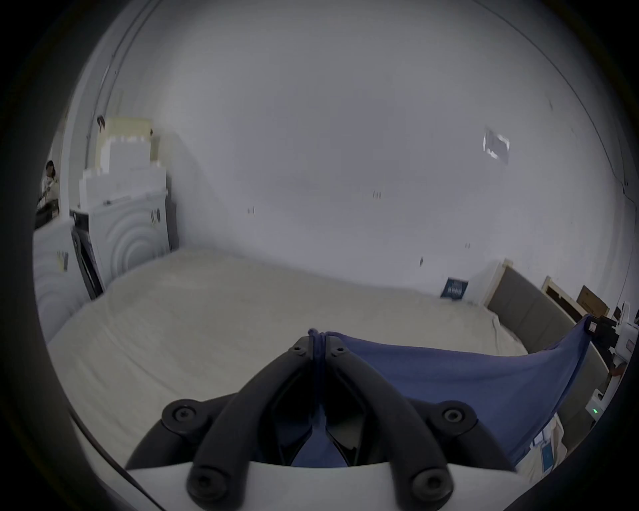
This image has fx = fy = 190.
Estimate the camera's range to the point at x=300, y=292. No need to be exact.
I'd say 82 cm.
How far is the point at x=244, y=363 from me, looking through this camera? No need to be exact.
About 44 cm.
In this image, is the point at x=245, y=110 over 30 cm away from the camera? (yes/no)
Yes.
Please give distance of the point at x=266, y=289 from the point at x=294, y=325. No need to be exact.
About 24 cm, straight-line.
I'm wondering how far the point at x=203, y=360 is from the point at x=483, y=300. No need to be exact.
Estimated: 153 cm.
